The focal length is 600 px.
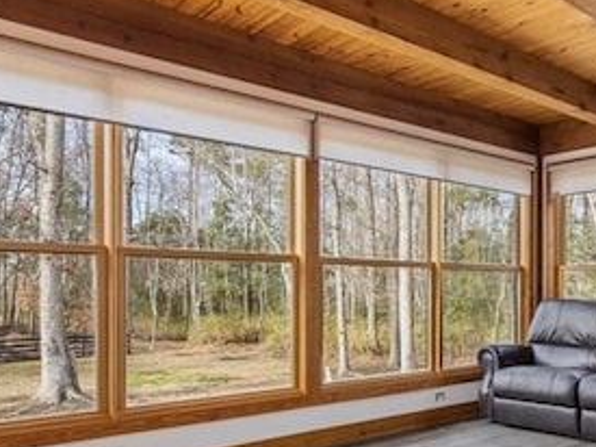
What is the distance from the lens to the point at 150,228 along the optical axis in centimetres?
383

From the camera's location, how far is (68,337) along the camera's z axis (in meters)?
3.56

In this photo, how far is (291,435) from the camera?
13.0ft

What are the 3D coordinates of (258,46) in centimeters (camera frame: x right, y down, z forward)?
(-20, -110, 408)

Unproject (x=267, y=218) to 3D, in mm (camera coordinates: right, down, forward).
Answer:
(-163, -23, 4256)

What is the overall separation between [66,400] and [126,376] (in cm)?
31

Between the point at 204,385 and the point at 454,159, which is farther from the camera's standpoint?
the point at 454,159

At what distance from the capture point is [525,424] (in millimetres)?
4224

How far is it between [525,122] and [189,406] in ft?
12.8

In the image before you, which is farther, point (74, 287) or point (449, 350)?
point (449, 350)

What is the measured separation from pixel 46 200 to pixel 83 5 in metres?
1.04

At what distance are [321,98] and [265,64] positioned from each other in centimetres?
45

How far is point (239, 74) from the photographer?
13.1 feet

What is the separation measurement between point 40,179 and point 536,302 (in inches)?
164

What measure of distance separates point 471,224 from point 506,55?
1.81 metres

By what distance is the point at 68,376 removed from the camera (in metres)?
3.52

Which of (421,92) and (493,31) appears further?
(421,92)

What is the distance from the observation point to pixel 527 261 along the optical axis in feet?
18.0

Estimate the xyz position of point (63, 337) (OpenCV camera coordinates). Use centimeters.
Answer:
(-120, 63, 355)

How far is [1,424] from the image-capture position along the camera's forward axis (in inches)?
129

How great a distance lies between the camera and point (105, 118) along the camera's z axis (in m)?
3.60
